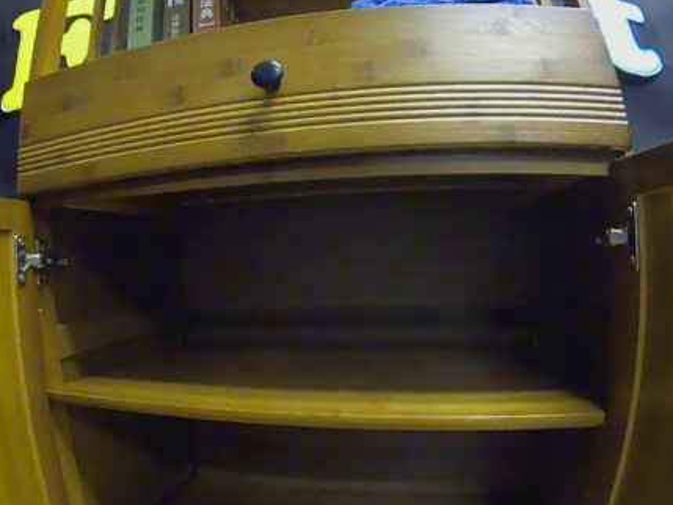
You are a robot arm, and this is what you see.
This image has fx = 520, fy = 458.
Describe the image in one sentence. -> A wooden cabinet stands with its two lower doors open onto empty-looking, dim shelves, below a closed drawer with a dark round knob and a few books at the top edge.
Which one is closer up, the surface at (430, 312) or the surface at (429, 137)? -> the surface at (429, 137)
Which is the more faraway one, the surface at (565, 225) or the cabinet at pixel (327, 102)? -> the surface at (565, 225)
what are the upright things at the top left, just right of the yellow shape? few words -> a row of books
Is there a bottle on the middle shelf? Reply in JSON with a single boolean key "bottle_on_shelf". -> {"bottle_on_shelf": false}
